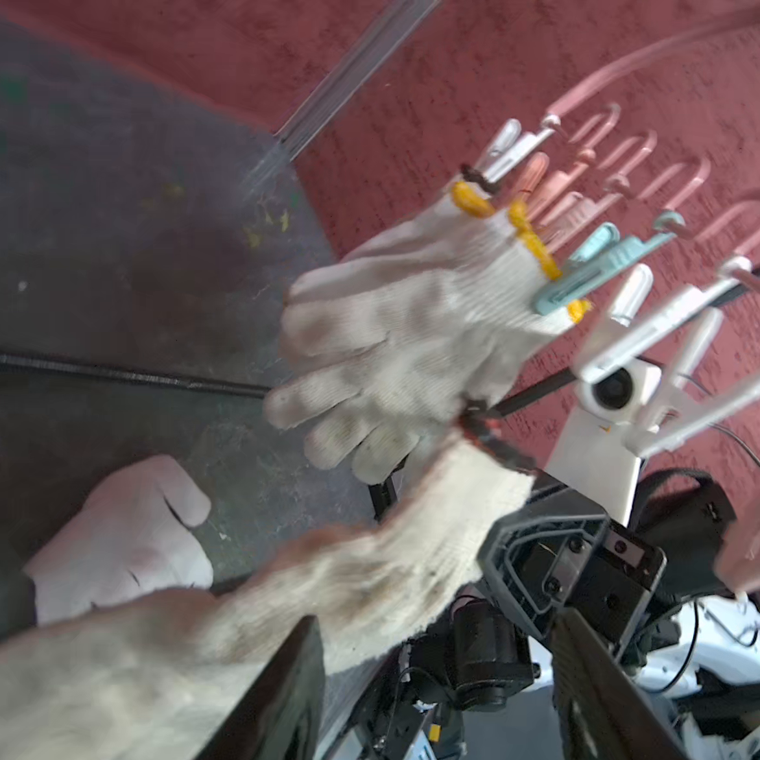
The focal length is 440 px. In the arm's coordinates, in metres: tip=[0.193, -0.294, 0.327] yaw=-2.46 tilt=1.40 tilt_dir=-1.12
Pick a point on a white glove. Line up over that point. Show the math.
White glove: pixel (126, 549)
Where the gripper would land: left of the image
Offset right in the image ≈ 0.012 m
Offset up in the image ≈ 0.116 m
Image right, in the arm's axes = (cos(yaw), sin(yaw)) = (cos(-2.46), sin(-2.46)) = (-0.777, -0.630)
Image up, in the arm's axes = (-sin(yaw), cos(yaw)) = (0.630, -0.777)
Move = offset right × image right + offset up × image up = 0.012 × (-0.777, -0.630) + 0.116 × (0.630, -0.777) = (0.064, -0.098) m
Goal = tip + move = (0.193, -0.294) + (0.064, -0.098) = (0.257, -0.392) m
Distance to move = √(0.064² + (-0.098)²) = 0.117 m
Lined up before moving (within 0.02 m)? 0.117 ≥ 0.02, so no
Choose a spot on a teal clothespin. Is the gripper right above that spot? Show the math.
Teal clothespin: pixel (605, 252)
Where the gripper would land: left of the image
Offset right in the image ≈ 0.055 m
Offset up in the image ≈ 0.171 m
Image right, in the arm's axes = (cos(yaw), sin(yaw)) = (cos(-2.46), sin(-2.46)) = (-0.777, -0.630)
Image up, in the arm's axes = (-sin(yaw), cos(yaw)) = (0.630, -0.777)
Move = offset right × image right + offset up × image up = 0.055 × (-0.777, -0.630) + 0.171 × (0.630, -0.777) = (0.065, -0.168) m
Goal = tip + move = (0.193, -0.294) + (0.065, -0.168) = (0.258, -0.462) m
Distance to move = √(0.065² + (-0.168)²) = 0.180 m
Lined up (within 0.02 m)? 0.180 ≥ 0.02, so no
